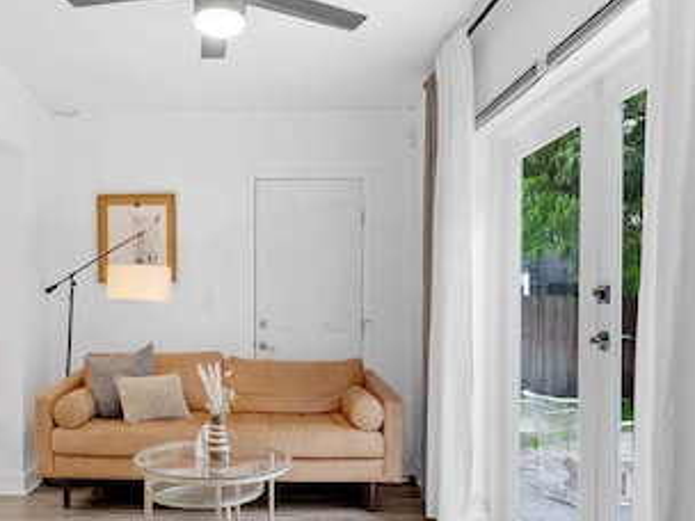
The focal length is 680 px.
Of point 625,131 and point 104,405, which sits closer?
point 625,131

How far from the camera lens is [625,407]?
102 inches

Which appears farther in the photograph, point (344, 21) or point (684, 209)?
point (344, 21)

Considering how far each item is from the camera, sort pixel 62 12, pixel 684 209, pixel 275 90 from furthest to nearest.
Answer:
pixel 275 90, pixel 62 12, pixel 684 209

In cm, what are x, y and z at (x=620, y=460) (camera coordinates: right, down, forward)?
(96, 73, 259)

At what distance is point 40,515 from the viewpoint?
3496 mm

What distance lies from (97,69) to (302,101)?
141 centimetres

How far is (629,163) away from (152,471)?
7.25 feet

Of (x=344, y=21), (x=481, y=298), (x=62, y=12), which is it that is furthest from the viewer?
(x=481, y=298)

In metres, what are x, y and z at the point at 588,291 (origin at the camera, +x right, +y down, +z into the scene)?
(0.91, 0.13, 2.83)

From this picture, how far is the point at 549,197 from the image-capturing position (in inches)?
128

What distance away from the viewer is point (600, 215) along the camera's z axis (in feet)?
9.10

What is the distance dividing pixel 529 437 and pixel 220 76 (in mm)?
2674

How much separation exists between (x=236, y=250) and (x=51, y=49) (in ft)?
5.99

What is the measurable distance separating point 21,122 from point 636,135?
10.9 ft

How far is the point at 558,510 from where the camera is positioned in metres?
3.09

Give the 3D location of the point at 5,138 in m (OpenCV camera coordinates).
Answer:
(-1.96, -0.70, 3.68)

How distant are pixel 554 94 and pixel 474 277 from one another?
1.01 meters

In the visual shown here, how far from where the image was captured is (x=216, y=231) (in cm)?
479

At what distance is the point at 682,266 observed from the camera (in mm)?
1613

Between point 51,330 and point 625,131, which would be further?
point 51,330

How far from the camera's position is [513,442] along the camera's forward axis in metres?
3.57

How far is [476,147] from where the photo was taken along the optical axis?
146 inches
